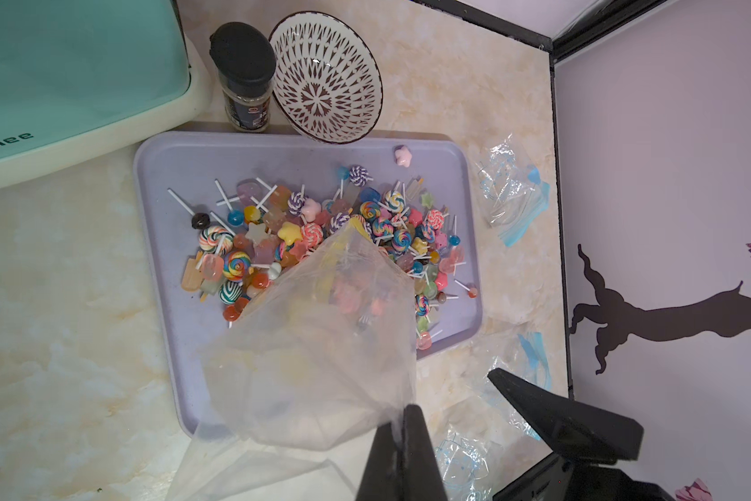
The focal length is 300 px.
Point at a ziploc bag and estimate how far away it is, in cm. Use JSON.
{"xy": [514, 191], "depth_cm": 45.9}
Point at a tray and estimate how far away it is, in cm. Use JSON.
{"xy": [180, 161], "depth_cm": 27.6}
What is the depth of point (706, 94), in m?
0.46
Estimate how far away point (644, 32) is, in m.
0.53
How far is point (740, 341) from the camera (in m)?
0.45
